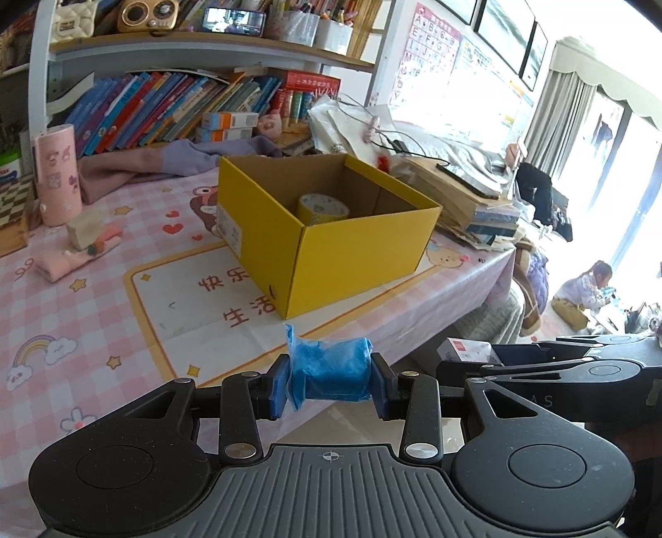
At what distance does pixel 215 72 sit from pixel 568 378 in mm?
979

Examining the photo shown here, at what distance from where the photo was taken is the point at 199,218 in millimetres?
459

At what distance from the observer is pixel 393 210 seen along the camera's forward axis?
18.35 inches

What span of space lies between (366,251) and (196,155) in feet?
1.57

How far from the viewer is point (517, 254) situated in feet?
4.16

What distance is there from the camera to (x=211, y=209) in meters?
0.49

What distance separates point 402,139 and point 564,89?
3.34 meters

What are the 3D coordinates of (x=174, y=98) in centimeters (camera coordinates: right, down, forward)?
(-37.9, -44.8, 57.2)

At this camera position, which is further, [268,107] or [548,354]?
[268,107]

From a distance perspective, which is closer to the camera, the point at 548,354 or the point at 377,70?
the point at 548,354

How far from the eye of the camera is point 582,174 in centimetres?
255.5

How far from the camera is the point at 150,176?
1.743ft

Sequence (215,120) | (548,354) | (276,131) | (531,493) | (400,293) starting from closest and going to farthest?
1. (531,493)
2. (548,354)
3. (400,293)
4. (215,120)
5. (276,131)

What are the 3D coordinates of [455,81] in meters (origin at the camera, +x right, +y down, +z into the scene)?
(0.744, -1.234, 1.471)

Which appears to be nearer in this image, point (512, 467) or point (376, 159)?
point (512, 467)

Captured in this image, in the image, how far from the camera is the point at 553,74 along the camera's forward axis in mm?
2213

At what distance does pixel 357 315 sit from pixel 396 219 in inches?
4.78

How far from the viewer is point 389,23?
0.68m

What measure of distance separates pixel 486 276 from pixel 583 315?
201.2 cm

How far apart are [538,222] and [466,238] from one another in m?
2.14

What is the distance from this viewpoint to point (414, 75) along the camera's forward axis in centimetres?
127.2

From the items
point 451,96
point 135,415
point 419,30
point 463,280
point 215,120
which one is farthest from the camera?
point 451,96

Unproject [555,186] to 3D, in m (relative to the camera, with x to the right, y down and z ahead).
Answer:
(2.594, -1.155, 2.795)
